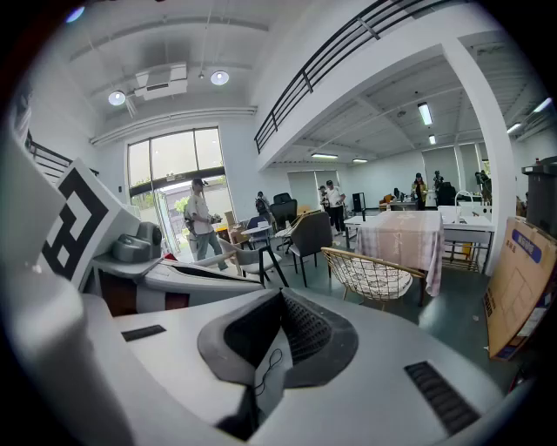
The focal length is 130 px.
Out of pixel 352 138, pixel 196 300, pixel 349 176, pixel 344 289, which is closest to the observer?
pixel 196 300

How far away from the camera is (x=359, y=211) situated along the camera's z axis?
5906 millimetres

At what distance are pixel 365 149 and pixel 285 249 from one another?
4.879m

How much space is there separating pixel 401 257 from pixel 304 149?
13.106 feet

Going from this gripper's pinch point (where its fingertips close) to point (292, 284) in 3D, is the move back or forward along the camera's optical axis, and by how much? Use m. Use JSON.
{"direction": "forward", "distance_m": 1.360}

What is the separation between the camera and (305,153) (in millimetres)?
4190

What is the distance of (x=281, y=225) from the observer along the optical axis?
2.451m

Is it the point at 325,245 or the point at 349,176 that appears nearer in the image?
the point at 325,245

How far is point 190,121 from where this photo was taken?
3138mm

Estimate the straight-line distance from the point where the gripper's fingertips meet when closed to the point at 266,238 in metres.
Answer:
2.323

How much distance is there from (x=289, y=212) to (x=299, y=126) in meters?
1.717

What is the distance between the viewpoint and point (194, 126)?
3.413 m

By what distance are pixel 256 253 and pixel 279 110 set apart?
3517 millimetres

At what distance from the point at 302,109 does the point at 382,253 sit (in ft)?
8.830

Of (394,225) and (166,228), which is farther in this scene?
(166,228)

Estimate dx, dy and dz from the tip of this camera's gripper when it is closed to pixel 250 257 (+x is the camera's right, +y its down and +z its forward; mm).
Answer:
(-269, 255, 1049)

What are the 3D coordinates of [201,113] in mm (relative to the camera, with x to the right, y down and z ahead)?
(-2443, -3392, 2987)

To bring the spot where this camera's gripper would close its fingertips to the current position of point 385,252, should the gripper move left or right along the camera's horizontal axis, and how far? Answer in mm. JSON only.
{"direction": "right", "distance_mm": 813}

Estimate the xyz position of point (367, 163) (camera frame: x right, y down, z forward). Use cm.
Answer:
(405.9, -280.4, 516.3)

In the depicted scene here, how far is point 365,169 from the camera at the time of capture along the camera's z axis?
5.321 m

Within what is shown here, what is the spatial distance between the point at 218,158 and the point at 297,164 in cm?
307.5

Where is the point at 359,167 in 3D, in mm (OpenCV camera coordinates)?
(3852, -2712, 5550)

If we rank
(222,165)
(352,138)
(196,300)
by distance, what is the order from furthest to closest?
(222,165) > (352,138) > (196,300)

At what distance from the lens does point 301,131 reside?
2.321 meters

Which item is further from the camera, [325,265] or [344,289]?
[325,265]

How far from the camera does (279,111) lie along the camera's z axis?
277.7 centimetres

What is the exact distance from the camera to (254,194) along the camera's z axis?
4532 mm
